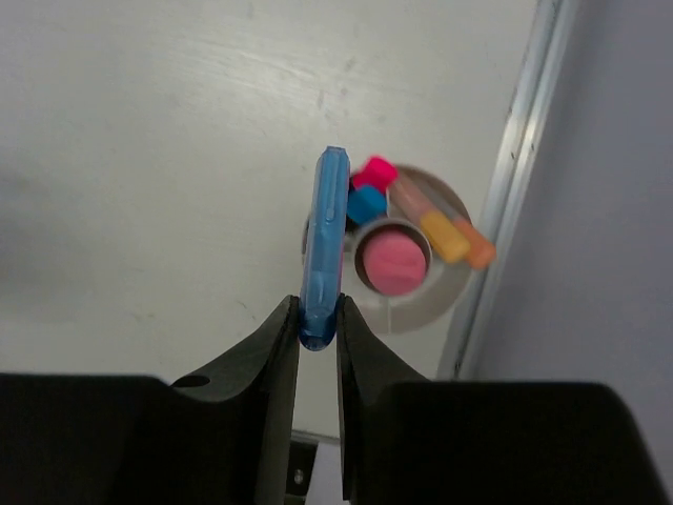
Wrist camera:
Which lies at a shorter distance from the camera: the marker at <324, 233> or the spot at pixel <178, 362>?
=> the marker at <324, 233>
Can you tell how far the white cup at <454, 300> is from the camera? Round it. Say it as you would aloud.
=> thirty-six centimetres
Estimate how far from the lens the spot at pixel <587, 71> is. Round it. Say it as you would aloud.
=> thirty-nine centimetres
what depth is the spot at pixel <317, 34> at
Round it. Say it as you would aloud.
=> forty centimetres
how far away is the spot at pixel <431, 295> from the camera in this shot
Round it. Say it as you would aloud.
=> forty centimetres
